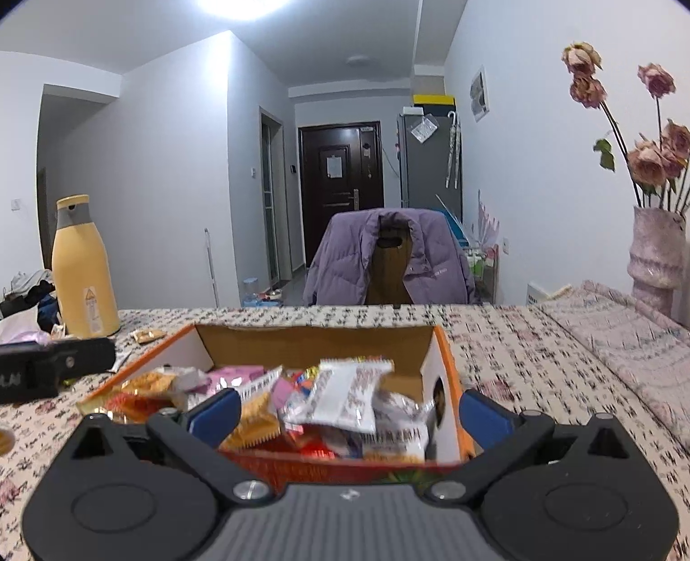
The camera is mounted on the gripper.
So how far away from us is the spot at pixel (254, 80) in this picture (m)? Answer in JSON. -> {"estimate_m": 2.999}
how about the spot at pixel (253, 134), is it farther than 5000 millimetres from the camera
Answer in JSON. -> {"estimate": false}
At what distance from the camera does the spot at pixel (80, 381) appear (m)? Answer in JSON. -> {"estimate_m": 0.392}
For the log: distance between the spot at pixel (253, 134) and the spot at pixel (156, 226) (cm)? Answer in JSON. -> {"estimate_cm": 131.8}
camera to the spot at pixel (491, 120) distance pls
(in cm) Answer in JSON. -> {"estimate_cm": 179.3}
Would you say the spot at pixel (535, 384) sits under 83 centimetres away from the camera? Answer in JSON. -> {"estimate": true}
